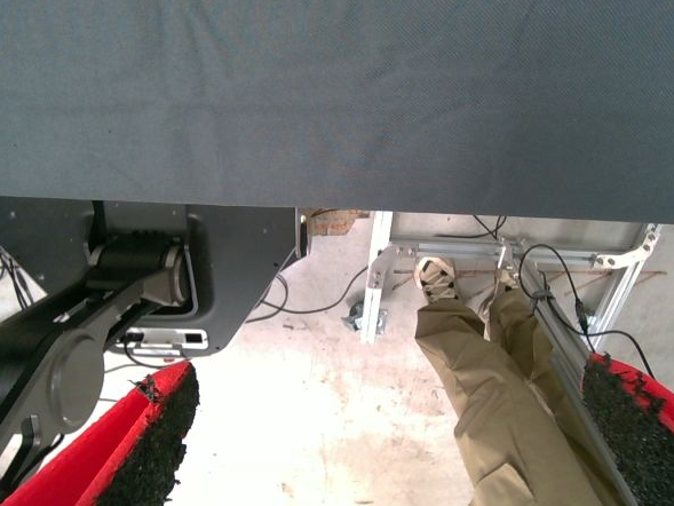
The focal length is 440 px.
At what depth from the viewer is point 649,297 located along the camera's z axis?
1.449 meters

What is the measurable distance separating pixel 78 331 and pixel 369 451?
1561 mm

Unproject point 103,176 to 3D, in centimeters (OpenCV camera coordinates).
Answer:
(-12.8, -4.2, 24.5)

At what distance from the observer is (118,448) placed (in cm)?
7.1

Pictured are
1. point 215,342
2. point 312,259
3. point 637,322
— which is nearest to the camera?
point 215,342

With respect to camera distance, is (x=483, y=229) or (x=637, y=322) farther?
(x=637, y=322)

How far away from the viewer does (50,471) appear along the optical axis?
6.5 centimetres

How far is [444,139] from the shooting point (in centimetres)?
23.1

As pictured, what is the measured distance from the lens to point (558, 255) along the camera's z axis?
4.027ft

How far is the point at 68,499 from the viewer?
0.210 feet

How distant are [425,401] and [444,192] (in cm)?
160.7

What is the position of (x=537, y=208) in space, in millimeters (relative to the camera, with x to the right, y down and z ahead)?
(117, -26, 251)

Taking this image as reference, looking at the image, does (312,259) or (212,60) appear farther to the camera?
(312,259)

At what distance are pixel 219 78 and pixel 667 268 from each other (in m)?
1.651

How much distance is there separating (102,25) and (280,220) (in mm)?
751

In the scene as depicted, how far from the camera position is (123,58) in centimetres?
21.3

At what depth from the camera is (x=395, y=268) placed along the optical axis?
136.1 cm

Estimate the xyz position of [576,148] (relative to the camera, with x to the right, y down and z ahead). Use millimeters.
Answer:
(130, -57, 233)

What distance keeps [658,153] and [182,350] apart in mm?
1071

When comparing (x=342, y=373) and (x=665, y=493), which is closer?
(x=665, y=493)

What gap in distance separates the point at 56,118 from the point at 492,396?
842mm

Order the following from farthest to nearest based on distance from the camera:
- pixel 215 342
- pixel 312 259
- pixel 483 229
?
pixel 312 259 → pixel 483 229 → pixel 215 342

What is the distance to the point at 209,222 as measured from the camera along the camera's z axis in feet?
3.143
